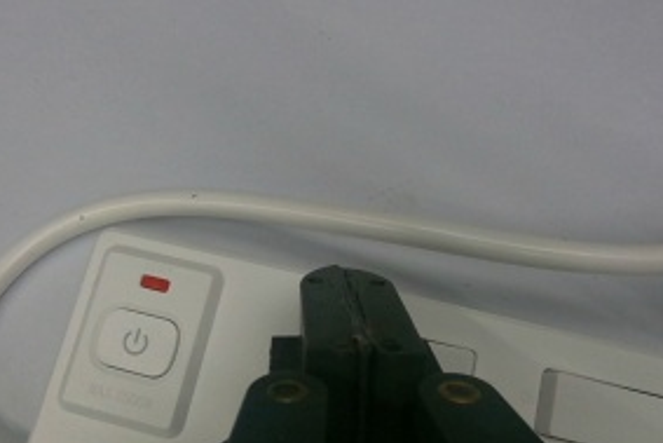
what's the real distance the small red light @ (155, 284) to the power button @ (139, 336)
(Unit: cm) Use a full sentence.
The small red light @ (155, 284) and the power button @ (139, 336) sit about 1.2 cm from each other.
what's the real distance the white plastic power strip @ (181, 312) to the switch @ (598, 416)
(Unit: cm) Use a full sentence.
The white plastic power strip @ (181, 312) and the switch @ (598, 416) sit about 9.0 cm from each other.
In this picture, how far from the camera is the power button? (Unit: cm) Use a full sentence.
The power button is at a depth of 11.2 cm.
